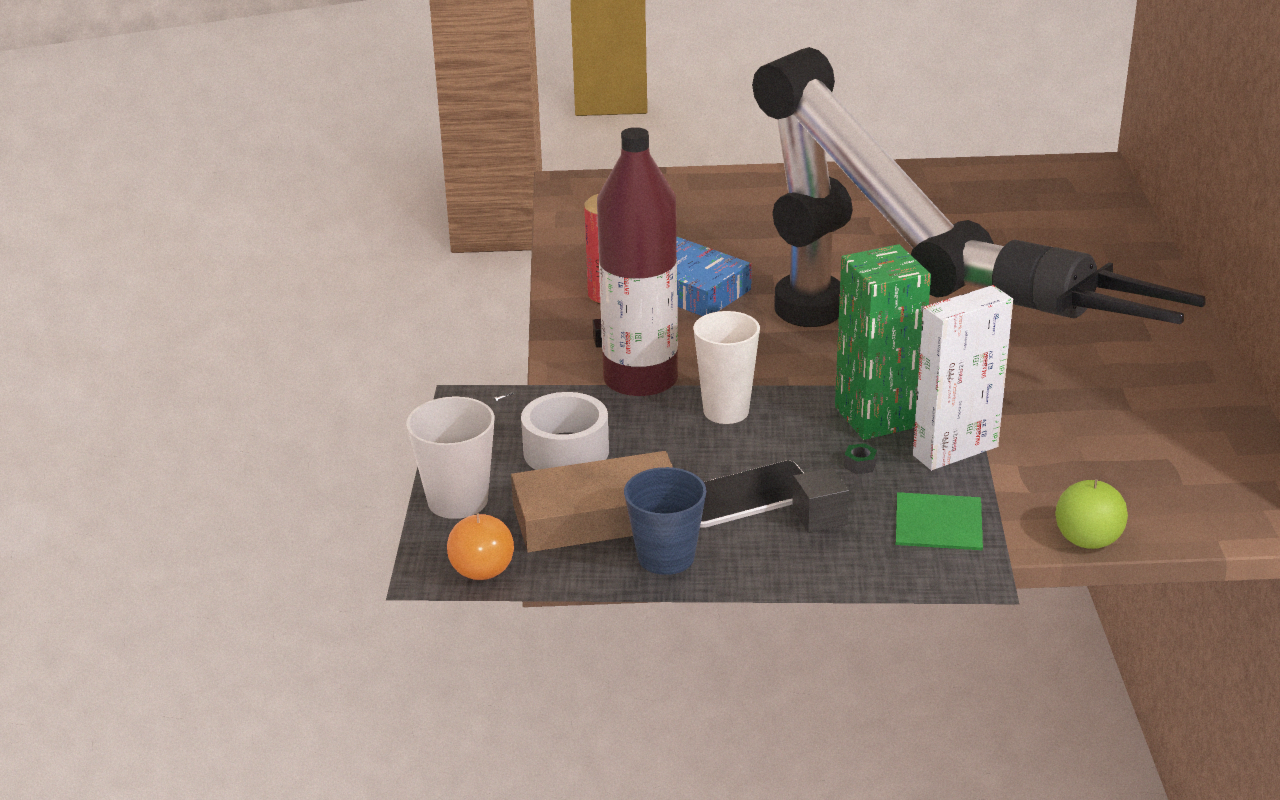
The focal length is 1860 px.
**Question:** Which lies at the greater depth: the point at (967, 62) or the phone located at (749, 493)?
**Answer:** the point at (967, 62)

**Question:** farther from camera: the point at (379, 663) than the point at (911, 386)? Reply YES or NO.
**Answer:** YES

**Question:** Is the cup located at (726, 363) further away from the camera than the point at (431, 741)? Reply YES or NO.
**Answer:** NO

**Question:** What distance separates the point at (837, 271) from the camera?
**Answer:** 7.8 ft

